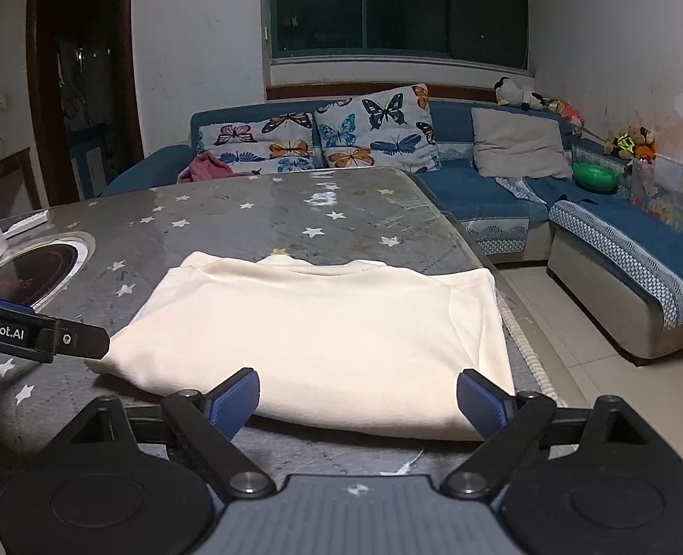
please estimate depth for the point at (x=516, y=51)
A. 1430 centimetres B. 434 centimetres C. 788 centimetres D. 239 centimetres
D.
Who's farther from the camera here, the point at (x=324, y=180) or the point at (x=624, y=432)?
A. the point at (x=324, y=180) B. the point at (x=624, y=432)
A.
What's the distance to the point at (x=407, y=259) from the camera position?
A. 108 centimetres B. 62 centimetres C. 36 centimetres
C.
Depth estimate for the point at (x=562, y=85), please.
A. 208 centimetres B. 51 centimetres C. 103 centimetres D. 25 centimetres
A.
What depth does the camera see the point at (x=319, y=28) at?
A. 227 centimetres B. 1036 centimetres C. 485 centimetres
A.
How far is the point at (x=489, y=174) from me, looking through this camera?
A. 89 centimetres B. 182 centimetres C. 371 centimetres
B.
